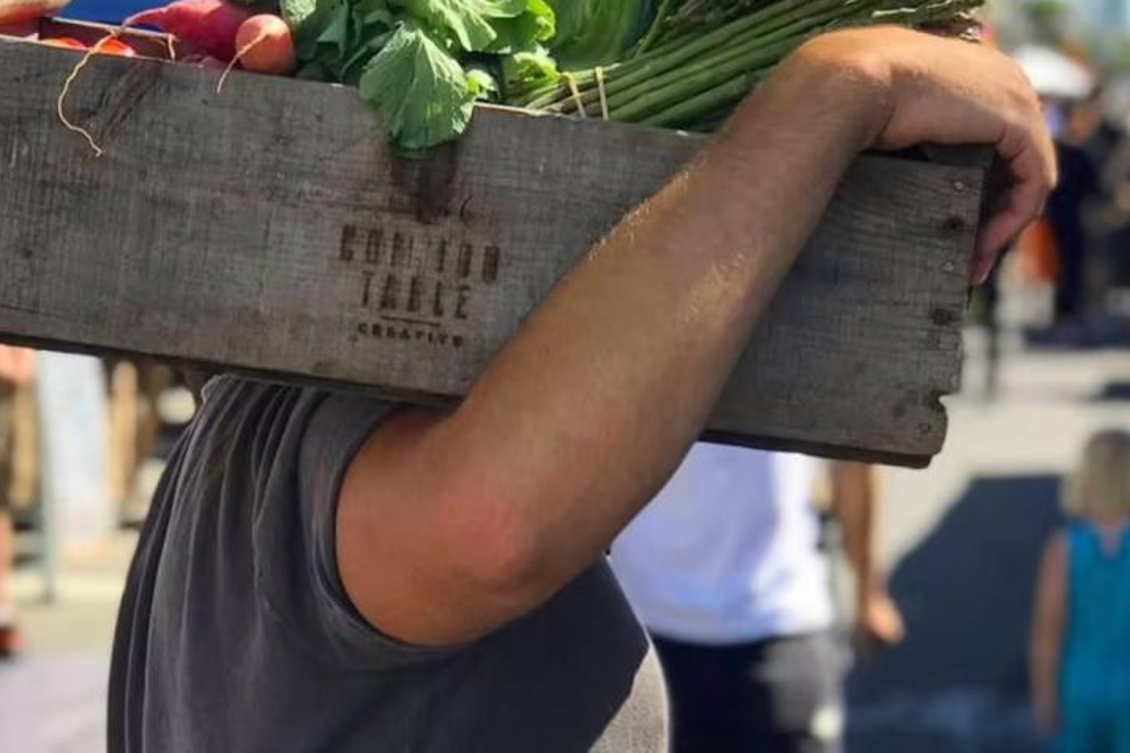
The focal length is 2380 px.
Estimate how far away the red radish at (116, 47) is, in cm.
192.6
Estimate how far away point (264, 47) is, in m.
1.878
